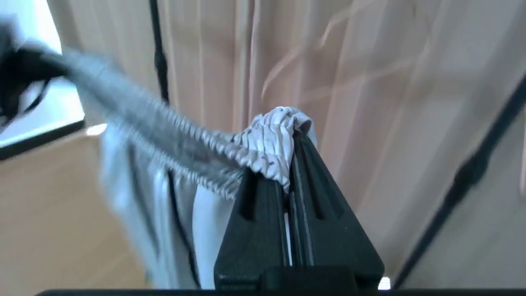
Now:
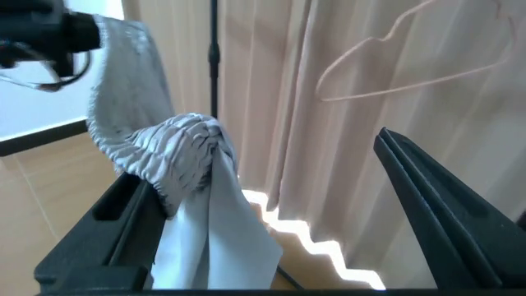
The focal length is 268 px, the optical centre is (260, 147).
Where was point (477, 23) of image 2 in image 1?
[403, 19]
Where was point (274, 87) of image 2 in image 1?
[227, 87]
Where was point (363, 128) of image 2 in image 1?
[315, 121]
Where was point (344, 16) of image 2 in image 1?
[287, 16]
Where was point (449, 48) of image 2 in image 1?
[382, 42]
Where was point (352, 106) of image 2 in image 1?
[303, 101]
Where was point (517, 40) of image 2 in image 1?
[435, 34]
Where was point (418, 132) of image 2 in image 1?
[364, 121]
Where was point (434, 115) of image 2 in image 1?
[376, 104]
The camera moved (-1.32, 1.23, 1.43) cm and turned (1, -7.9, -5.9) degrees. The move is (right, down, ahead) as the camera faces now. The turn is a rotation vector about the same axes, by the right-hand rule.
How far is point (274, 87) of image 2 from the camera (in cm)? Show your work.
Same point in image 1: (227, 87)
Lens distortion: small
With the camera's turn undone = (227, 87) rotated by (-1, 7.9, 5.9) degrees = (270, 91)
Shift in x = 270 - 274 = -4 px, too small to triangulate
Depth ≈ 90.9 cm
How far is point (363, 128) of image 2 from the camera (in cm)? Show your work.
Same point in image 1: (315, 121)
Lens distortion: small
With the camera's turn undone = (315, 121) rotated by (-1, 7.9, 5.9) degrees = (357, 133)
Shift in x = 357 - 363 = -6 px, too small to triangulate
Depth ≈ 77.5 cm
